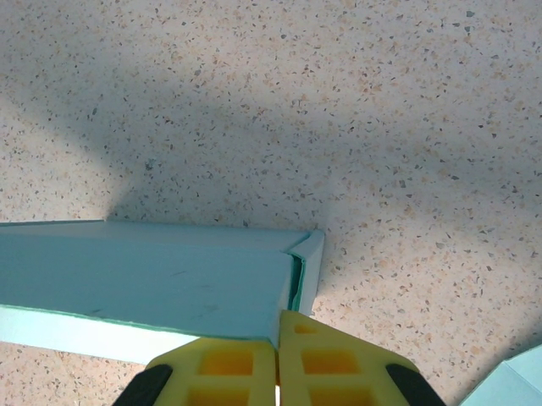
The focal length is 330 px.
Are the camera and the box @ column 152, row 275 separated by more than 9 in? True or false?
False
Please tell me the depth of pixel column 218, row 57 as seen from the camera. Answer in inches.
8.9 in
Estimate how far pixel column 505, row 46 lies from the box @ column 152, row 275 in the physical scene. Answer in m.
0.218 m
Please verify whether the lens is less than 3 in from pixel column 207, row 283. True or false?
False
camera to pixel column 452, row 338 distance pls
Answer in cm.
18.2 cm
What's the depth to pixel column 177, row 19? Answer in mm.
234 mm
